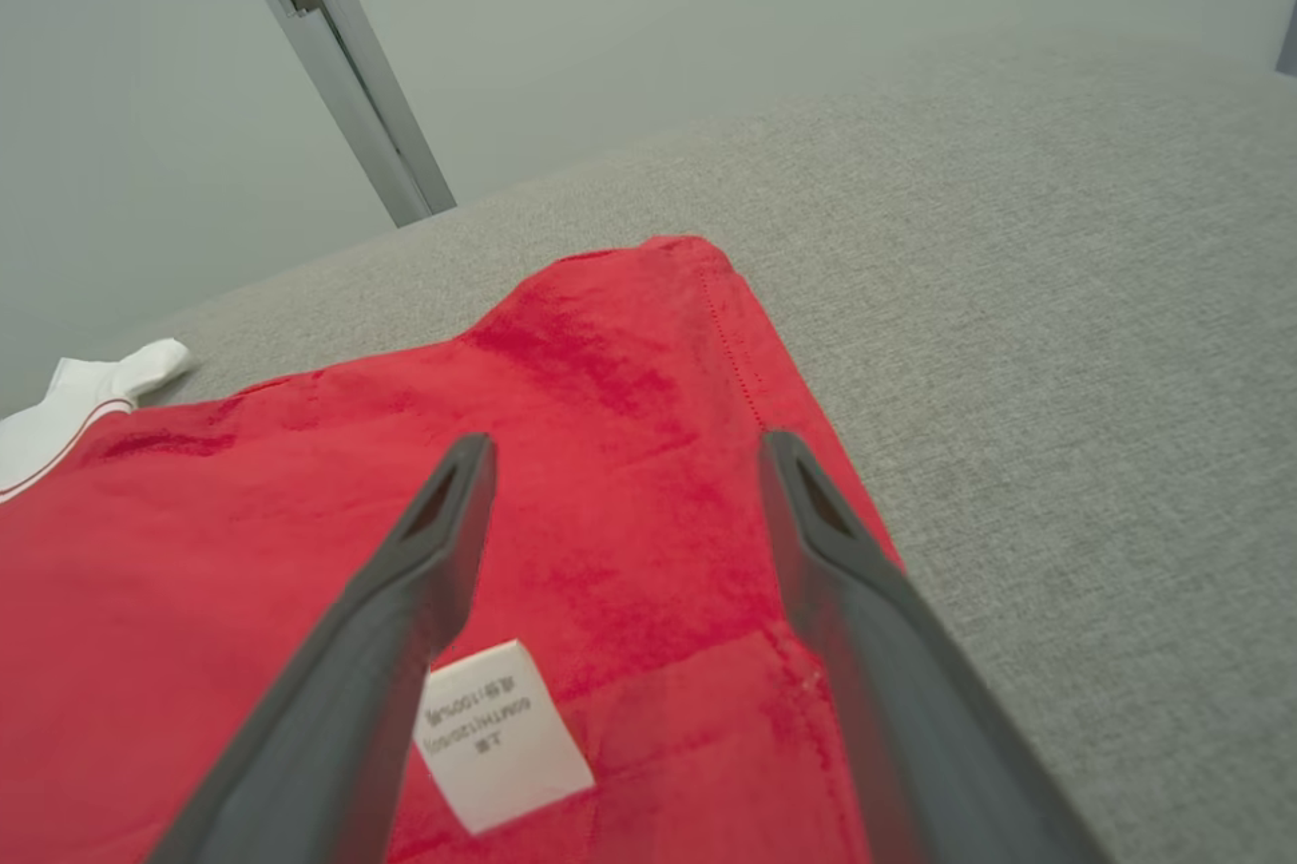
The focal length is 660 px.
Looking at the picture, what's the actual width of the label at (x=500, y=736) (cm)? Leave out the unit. 3
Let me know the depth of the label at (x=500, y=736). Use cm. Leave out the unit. 12
